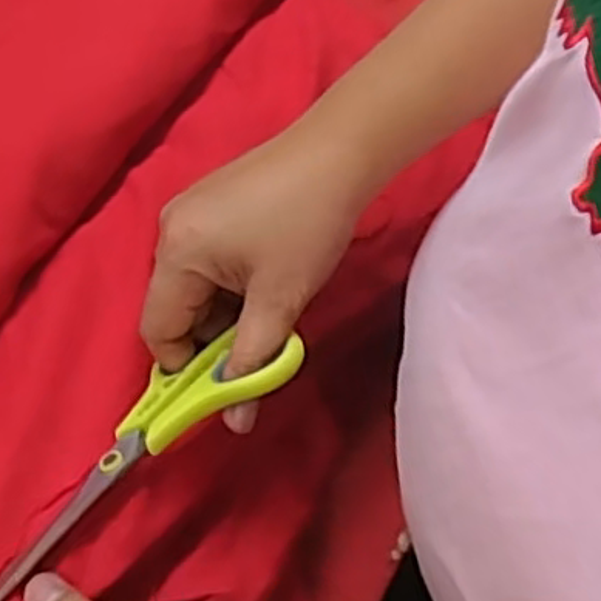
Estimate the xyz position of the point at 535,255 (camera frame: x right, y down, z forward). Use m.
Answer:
(0.074, -0.016, 0.304)

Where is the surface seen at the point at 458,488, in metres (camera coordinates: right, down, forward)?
(0.057, 0.067, 0.366)

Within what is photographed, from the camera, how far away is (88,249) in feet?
1.619

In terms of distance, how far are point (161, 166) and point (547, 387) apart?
0.986 ft

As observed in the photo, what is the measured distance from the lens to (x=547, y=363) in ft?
0.971

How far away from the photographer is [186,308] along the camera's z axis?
1.413ft

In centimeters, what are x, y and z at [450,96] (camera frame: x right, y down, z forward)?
(6.8, -9.3, 41.9)

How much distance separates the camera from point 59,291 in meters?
0.479

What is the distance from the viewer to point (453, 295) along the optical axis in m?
0.374

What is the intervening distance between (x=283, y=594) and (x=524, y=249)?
0.249 m

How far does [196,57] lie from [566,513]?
0.342m

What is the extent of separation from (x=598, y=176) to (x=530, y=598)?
0.437 feet

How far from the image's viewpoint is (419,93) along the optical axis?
0.418 m

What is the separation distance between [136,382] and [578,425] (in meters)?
0.242

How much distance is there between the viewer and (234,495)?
19.26 inches

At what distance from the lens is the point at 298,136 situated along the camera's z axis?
0.430 meters

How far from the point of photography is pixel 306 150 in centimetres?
42.4
